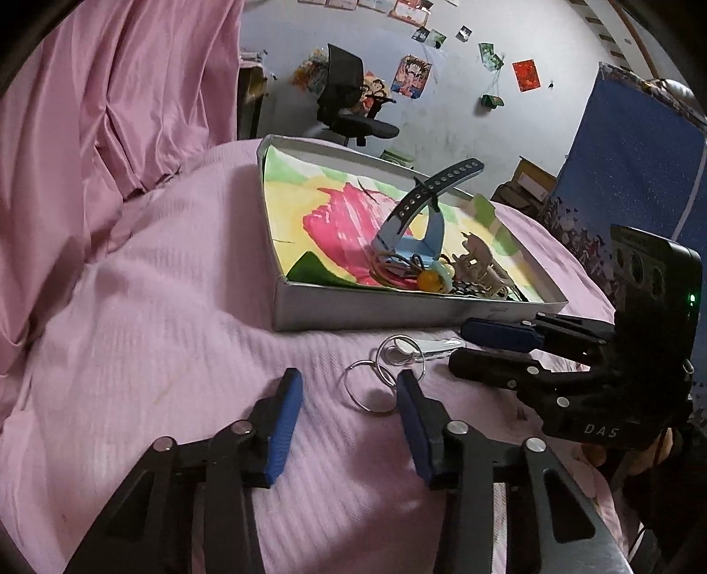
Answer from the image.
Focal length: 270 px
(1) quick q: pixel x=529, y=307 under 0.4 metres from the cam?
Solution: yes
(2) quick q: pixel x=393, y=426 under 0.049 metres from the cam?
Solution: no
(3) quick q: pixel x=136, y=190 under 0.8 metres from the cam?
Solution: yes
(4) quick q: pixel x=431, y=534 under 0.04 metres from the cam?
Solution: no
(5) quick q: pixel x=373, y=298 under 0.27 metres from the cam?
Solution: yes
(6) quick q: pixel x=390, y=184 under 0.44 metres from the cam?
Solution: yes
